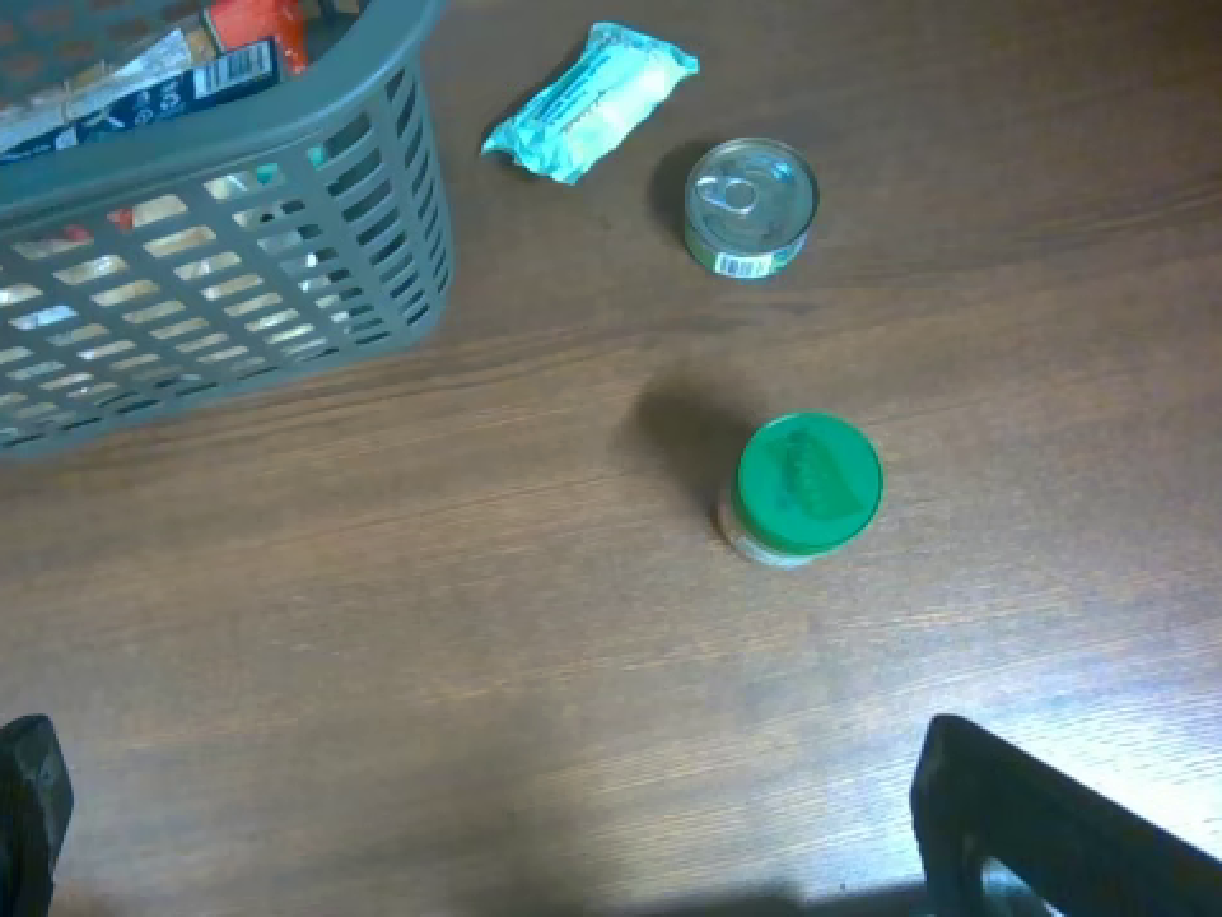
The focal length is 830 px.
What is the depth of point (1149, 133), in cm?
48.7
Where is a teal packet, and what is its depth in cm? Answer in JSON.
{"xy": [584, 113], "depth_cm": 49.7}
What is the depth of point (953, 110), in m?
0.506
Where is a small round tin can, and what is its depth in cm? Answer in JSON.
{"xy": [752, 187], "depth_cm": 47.7}
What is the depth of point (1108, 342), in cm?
46.2
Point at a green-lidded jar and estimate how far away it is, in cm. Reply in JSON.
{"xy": [803, 492], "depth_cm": 38.3}
